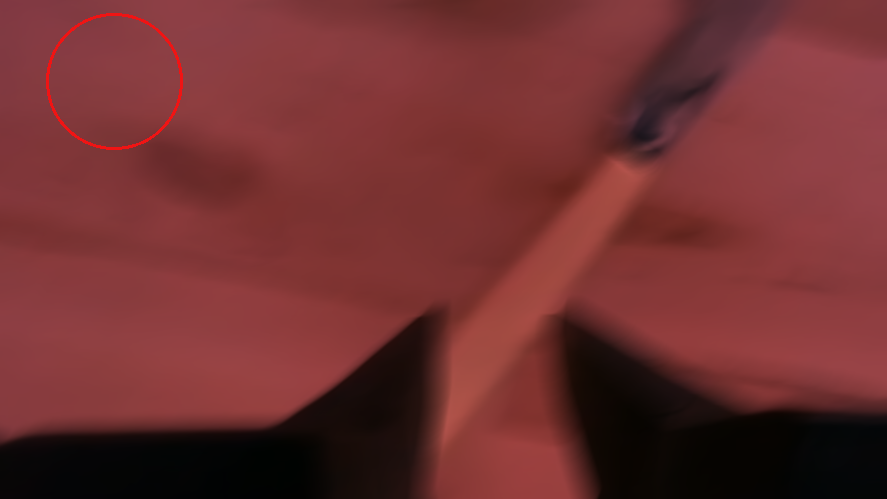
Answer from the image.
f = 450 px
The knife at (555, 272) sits thirteen centimetres from the camera.
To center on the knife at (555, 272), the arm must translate right.
